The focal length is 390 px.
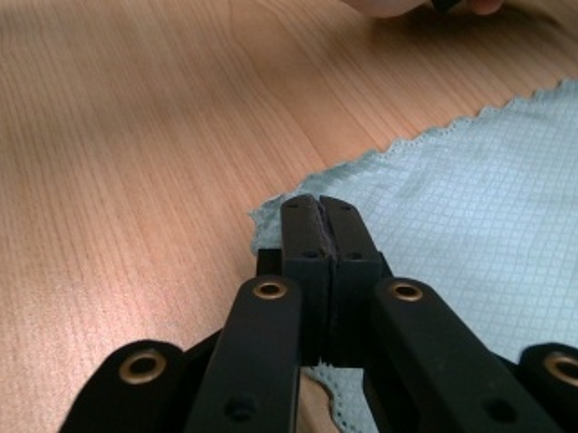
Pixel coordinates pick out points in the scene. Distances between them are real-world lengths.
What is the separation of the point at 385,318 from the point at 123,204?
0.288 ft

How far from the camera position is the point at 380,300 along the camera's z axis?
0.227 ft

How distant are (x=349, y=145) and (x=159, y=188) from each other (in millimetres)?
65

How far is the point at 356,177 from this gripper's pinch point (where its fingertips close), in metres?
0.030

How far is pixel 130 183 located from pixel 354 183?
7.2cm

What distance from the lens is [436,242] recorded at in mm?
119

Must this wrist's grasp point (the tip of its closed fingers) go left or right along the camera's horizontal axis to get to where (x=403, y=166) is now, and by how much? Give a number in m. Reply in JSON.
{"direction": "right", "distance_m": 0.031}

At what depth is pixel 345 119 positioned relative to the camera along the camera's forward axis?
14.2 cm

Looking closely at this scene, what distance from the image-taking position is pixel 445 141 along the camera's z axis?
0.139m

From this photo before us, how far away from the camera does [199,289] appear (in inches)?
4.24

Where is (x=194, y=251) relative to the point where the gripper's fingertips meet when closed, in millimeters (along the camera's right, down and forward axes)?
(-34, 4, 1)

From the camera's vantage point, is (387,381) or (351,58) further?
(351,58)

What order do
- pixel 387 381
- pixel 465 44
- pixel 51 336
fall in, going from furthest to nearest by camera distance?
pixel 465 44 → pixel 51 336 → pixel 387 381

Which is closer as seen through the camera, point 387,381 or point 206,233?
point 387,381

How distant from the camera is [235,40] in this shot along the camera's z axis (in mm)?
159

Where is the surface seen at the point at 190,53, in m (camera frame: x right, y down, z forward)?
(-0.039, -0.064, 0.154)

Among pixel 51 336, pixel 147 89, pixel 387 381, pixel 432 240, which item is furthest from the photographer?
pixel 147 89

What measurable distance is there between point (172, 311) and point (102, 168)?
0.177ft

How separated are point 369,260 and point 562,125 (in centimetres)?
12.0

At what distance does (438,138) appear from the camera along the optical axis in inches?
5.51

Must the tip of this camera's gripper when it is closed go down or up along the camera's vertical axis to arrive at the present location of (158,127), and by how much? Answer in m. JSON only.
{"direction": "up", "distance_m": 0.037}

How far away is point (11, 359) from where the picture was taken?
3.78 inches

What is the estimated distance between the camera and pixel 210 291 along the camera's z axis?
0.354 ft

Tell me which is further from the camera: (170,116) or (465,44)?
(465,44)

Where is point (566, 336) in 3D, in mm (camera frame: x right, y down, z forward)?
(76, 33, 108)

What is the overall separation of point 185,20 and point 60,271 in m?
0.114

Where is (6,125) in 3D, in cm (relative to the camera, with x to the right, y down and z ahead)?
(-9.6, -3.1, 13.1)
